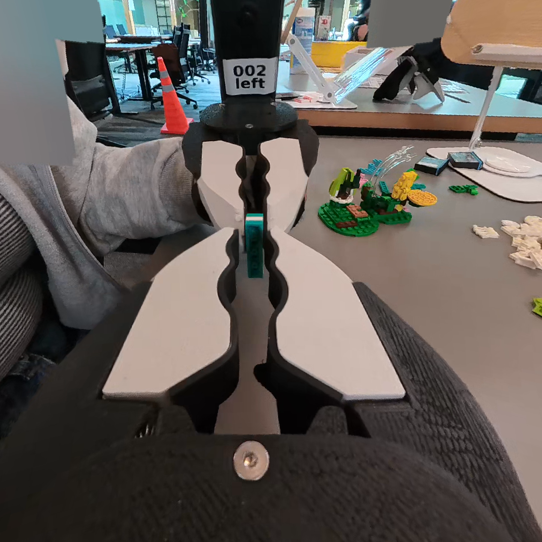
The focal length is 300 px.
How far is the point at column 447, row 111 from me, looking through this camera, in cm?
Roughly 65.1 centimetres.

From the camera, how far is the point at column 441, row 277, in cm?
Roughly 29.3 centimetres.

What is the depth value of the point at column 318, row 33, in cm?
Roughly 172.8 centimetres.

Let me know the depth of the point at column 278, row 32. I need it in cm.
Roughly 18.6 centimetres.

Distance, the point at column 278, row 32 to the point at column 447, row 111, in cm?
Roughly 62.7 centimetres.

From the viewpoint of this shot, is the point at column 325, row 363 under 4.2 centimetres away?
Nope.

